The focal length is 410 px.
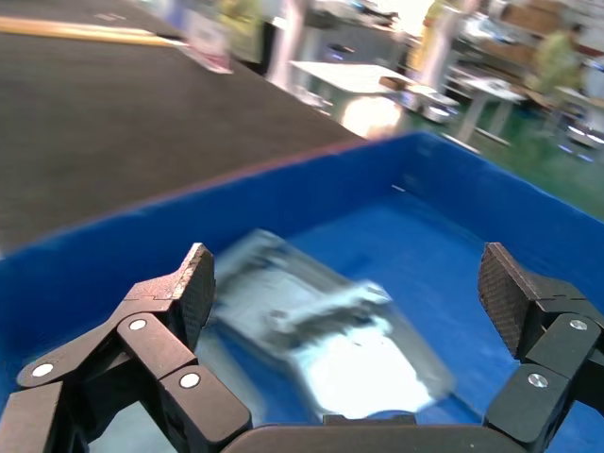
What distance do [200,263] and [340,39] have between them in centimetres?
402.2

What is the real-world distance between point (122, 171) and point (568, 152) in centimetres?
529.7

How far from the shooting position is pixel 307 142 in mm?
849

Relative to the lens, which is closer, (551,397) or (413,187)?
(551,397)

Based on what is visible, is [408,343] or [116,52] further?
[116,52]

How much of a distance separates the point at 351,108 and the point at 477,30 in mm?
2076

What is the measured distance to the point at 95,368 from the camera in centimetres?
9.4

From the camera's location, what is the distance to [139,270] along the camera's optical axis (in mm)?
338

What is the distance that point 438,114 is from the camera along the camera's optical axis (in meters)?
4.17

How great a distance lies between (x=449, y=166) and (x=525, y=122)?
5229mm

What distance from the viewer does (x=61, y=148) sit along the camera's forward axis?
2.007 ft

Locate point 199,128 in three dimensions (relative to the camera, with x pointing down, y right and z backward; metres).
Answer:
(-0.184, -0.192, -0.785)

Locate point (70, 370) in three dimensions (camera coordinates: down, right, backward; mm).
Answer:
(30, -49, -88)

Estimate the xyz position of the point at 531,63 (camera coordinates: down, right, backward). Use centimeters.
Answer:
(-184.0, 259.6, -453.5)

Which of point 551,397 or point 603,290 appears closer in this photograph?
point 551,397

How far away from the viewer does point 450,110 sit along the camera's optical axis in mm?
4189

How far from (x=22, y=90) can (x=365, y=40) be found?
364.5 centimetres

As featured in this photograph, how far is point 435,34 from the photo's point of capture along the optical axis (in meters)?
3.96

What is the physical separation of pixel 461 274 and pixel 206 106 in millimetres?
671

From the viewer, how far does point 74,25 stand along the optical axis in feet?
4.00

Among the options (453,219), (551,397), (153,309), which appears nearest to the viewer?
(551,397)

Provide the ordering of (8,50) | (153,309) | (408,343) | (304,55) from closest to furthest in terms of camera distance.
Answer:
(153,309)
(408,343)
(8,50)
(304,55)

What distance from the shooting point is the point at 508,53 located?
4.60 metres
